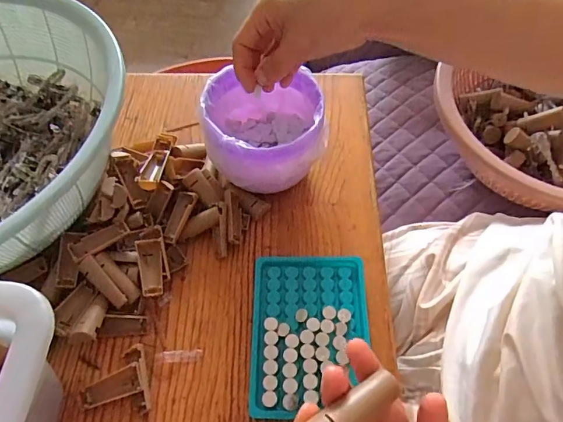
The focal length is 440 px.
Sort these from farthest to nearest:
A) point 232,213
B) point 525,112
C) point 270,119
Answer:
1. point 525,112
2. point 270,119
3. point 232,213

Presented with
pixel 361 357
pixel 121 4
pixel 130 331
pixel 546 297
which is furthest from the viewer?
pixel 121 4

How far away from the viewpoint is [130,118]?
48.6 cm

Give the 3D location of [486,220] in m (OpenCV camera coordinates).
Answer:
(0.210, 0.009, 0.447)

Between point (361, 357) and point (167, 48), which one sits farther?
point (167, 48)

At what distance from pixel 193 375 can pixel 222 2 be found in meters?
1.396

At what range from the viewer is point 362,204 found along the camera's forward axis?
42.8cm

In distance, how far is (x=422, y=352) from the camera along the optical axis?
1.282 ft

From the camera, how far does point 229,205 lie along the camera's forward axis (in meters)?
0.403

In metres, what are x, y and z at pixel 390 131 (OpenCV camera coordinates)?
(0.153, -0.111, 0.611)

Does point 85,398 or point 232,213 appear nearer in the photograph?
point 85,398

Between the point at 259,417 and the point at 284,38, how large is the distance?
0.282 meters

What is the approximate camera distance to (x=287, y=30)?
1.058 ft

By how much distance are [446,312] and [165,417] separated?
0.828 feet

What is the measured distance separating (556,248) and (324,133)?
0.694 feet

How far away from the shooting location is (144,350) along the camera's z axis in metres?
0.352

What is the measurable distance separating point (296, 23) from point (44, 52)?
0.306 meters

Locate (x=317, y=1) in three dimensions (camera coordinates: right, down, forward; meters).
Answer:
(0.026, -0.149, 0.310)

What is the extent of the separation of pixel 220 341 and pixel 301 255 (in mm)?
105

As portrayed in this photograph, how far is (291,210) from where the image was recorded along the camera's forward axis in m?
0.422

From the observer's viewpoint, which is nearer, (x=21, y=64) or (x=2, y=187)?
(x=2, y=187)

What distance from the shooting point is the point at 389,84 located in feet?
2.165

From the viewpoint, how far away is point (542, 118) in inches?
19.32
